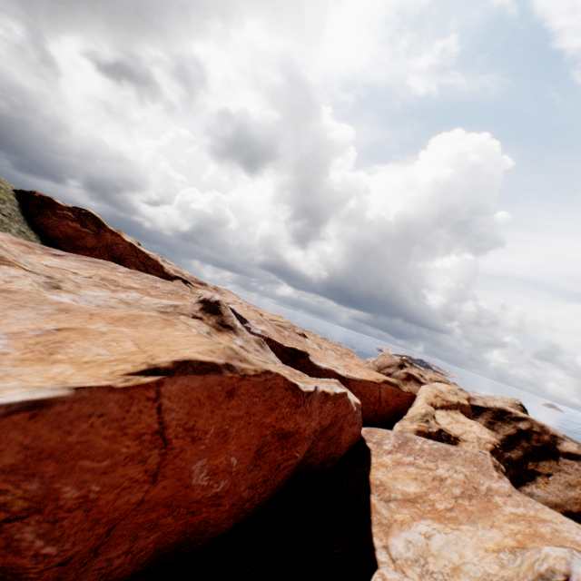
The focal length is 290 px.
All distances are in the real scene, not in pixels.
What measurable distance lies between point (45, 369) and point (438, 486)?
21349mm

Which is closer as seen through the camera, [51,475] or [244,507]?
[51,475]

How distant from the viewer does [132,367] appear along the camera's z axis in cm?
785

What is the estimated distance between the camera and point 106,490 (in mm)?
7270

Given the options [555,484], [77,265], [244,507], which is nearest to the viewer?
[244,507]

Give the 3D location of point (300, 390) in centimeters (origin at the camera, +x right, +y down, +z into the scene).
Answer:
(48, 461, 1334)

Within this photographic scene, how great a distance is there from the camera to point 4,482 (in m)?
5.67

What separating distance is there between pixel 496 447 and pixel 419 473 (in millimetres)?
16170

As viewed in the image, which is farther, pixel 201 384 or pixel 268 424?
pixel 268 424

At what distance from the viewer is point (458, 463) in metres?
19.6

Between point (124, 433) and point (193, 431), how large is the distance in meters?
1.98

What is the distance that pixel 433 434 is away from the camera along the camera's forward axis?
28.5m

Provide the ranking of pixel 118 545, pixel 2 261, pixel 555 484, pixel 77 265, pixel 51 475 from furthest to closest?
pixel 555 484, pixel 77 265, pixel 2 261, pixel 118 545, pixel 51 475

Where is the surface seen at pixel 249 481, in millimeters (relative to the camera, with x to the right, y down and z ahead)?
(-1745, 8074, 12273)

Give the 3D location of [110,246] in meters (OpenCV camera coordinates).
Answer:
(-28.90, -7.06, 46.59)

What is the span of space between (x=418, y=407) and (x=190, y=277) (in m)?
46.6

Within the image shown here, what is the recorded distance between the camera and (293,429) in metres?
13.4

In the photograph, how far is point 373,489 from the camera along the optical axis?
18500 millimetres

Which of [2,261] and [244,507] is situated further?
[2,261]

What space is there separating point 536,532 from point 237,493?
15.1 m

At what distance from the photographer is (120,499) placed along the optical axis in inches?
302

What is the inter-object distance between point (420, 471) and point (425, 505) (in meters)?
2.70

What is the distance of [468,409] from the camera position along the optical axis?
36.8 m
